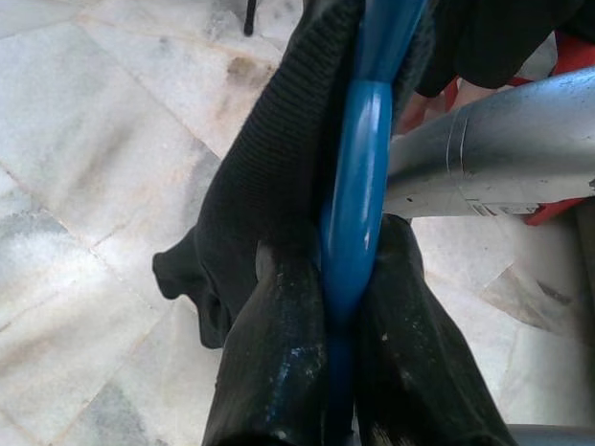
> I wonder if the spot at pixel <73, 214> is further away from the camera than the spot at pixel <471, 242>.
no
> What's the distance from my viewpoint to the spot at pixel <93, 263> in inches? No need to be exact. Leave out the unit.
28
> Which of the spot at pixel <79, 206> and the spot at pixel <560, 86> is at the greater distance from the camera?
spot at pixel <79, 206>
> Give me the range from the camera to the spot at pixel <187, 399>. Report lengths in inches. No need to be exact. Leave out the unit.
26
